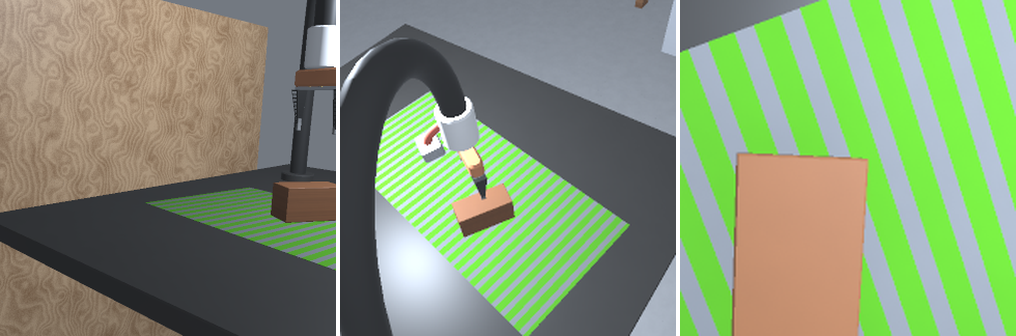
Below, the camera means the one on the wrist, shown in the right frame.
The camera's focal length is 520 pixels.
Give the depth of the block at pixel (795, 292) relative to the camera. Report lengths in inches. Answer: about 8.4 inches
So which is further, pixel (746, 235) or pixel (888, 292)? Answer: pixel (888, 292)
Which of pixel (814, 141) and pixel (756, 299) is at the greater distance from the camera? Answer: pixel (814, 141)
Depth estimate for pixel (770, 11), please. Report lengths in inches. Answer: about 10.8 inches
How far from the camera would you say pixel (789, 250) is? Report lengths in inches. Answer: about 8.4 inches
